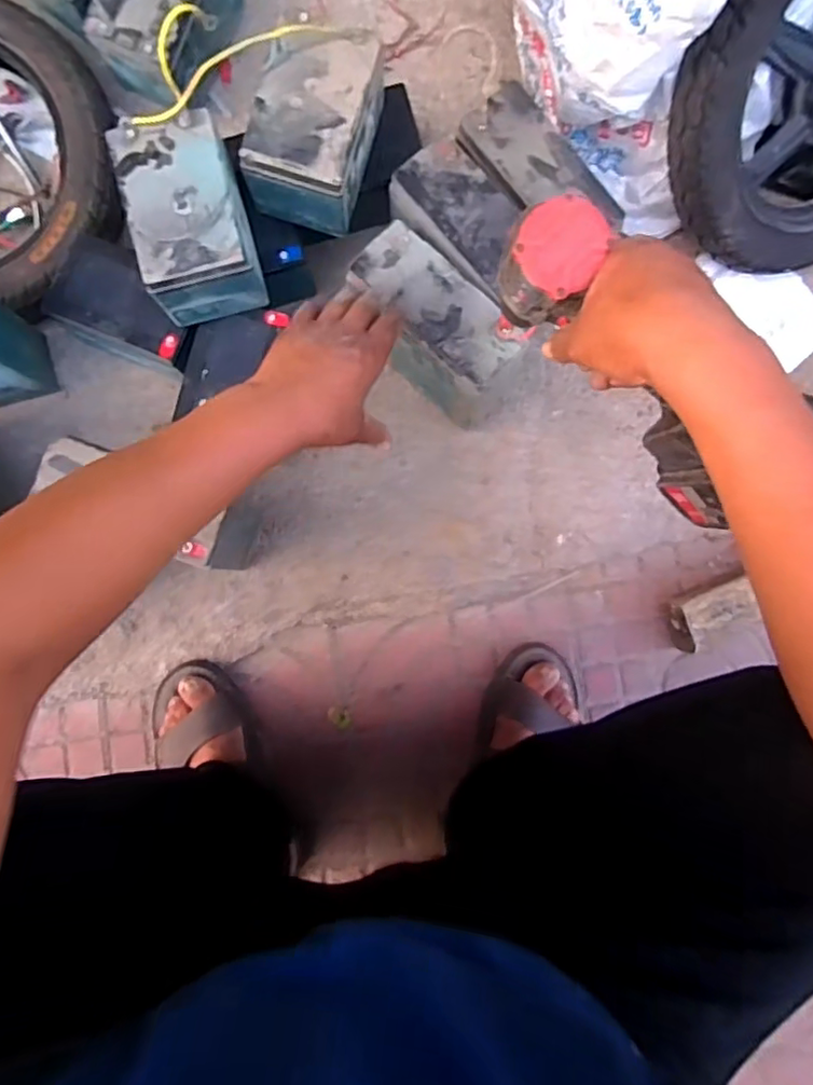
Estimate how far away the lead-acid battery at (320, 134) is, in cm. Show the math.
Endpoints: (357, 33), (302, 227)
Actual span ≈ 19.8 cm
Span in pixels = sqrt((357 - 302)^2 + (227 - 33)^2) = 202 px
Focal length ≈ 630 px
Distance = focal length * actual span / span in pixels = 630 * 19.8 / 202 = 61.8 cm
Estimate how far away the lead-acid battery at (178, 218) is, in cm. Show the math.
Endpoints: (162, 126), (213, 320)
Actual span ≈ 19.5 cm
Span in pixels = sqrt((213 - 162)^2 + (320 - 126)^2) = 201 px
Distance = focal length * actual span / span in pixels = 630 * 19.5 / 201 = 61.1 cm
